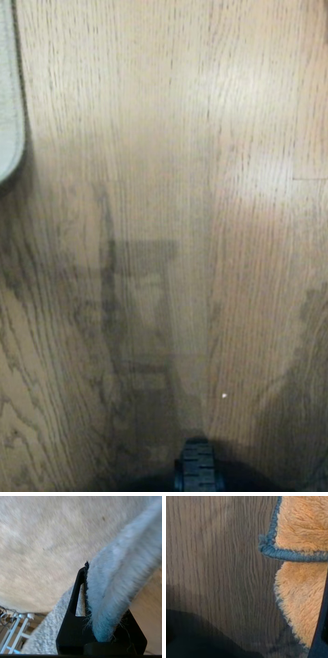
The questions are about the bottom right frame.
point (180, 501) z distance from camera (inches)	19.5
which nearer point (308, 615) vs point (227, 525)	point (308, 615)
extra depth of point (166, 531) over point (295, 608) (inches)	15.4
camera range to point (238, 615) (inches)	22.2
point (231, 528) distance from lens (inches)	19.3
